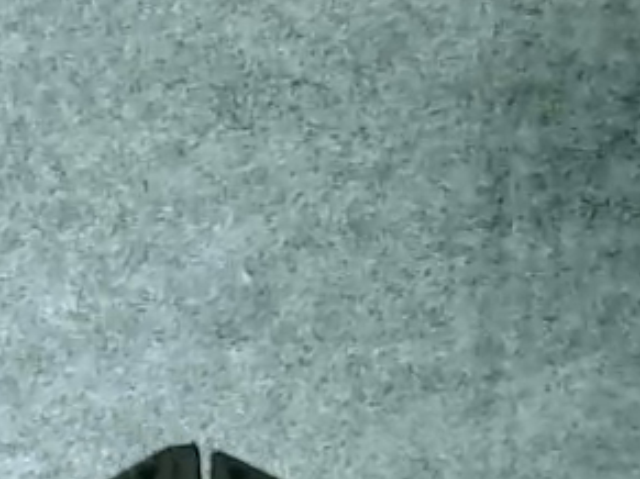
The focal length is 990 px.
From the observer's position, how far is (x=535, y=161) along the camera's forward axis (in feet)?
0.76

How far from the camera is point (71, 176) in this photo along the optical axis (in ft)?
0.83

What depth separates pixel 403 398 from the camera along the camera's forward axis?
0.776ft

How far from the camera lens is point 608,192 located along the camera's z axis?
22.9cm

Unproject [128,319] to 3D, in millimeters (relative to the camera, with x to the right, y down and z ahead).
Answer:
(-49, 20, 249)

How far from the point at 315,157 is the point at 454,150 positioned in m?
0.03

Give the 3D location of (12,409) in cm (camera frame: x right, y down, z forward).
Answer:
(-8.1, 4.5, 25.5)

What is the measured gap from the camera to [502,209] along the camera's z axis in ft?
0.76

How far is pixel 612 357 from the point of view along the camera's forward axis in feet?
0.75

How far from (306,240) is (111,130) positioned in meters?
0.06

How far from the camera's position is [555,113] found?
9.09 inches

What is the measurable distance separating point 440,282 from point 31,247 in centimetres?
10.5

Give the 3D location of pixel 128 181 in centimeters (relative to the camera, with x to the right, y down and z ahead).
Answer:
(-4.8, -1.5, 24.9)

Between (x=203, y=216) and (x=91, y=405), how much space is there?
0.06 metres

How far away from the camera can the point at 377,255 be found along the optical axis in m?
0.24

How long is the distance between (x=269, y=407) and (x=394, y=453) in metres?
0.03

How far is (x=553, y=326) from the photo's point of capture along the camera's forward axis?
0.757 ft

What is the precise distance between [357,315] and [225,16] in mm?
79
